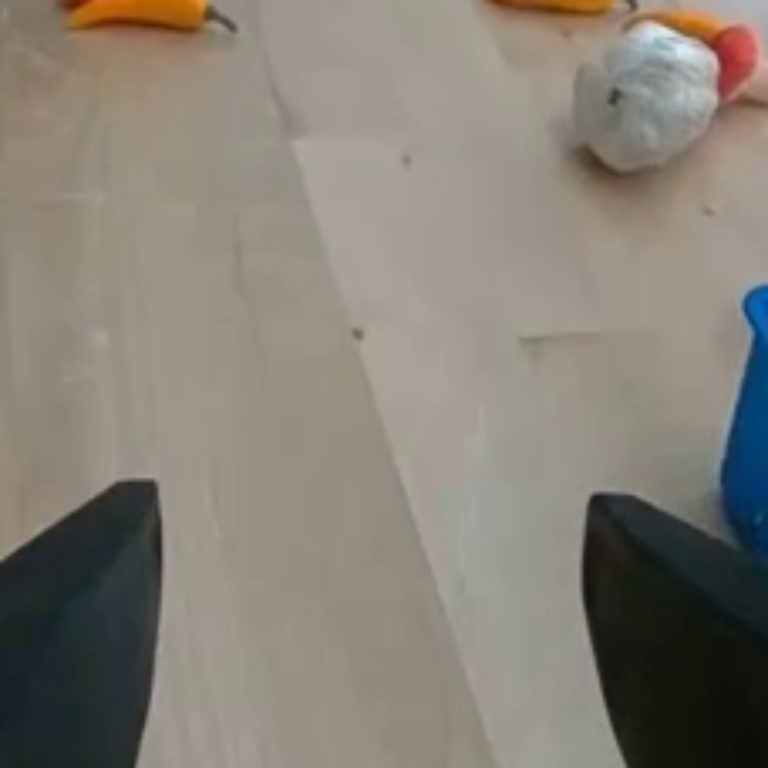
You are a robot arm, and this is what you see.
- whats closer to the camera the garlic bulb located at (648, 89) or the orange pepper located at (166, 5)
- the garlic bulb
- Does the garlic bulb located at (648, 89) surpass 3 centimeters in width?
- yes
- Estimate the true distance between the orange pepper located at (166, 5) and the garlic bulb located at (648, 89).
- 17.4 centimeters
